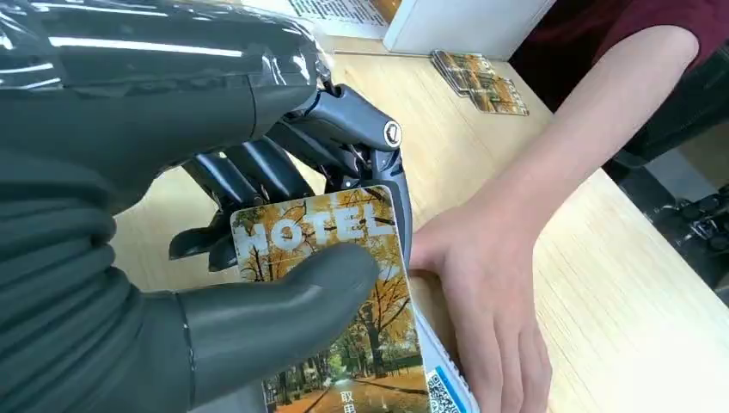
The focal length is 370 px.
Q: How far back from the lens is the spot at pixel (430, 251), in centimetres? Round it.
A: about 21 centimetres
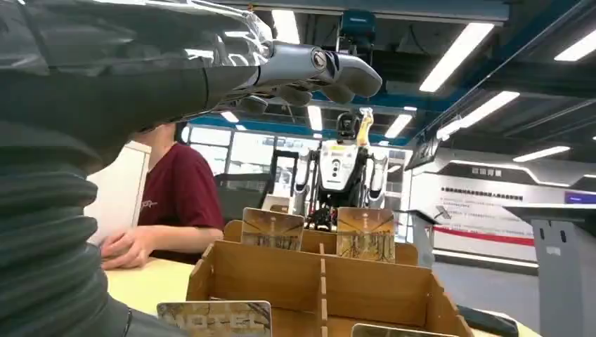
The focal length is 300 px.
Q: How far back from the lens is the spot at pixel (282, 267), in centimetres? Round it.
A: about 25 centimetres
